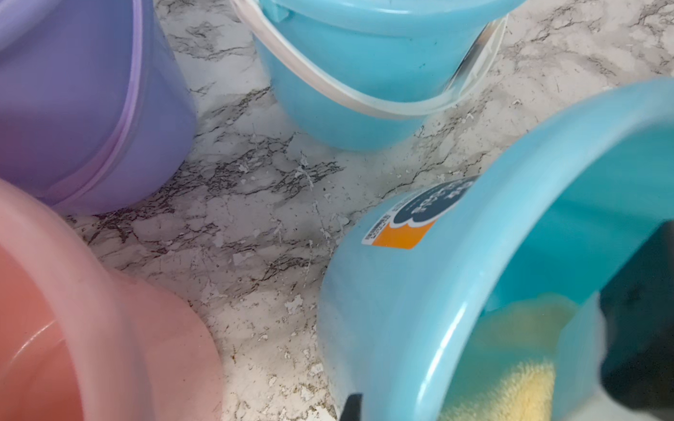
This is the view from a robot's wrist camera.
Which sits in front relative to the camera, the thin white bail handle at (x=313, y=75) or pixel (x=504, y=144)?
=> the thin white bail handle at (x=313, y=75)
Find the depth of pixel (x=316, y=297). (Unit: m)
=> 0.279 meters
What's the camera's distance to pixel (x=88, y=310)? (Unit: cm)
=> 10.3 centimeters
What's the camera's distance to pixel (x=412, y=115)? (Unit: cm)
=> 19.1 centimeters
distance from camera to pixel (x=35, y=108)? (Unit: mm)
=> 167 millimeters
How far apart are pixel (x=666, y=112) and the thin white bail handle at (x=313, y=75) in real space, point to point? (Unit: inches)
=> 5.4 inches
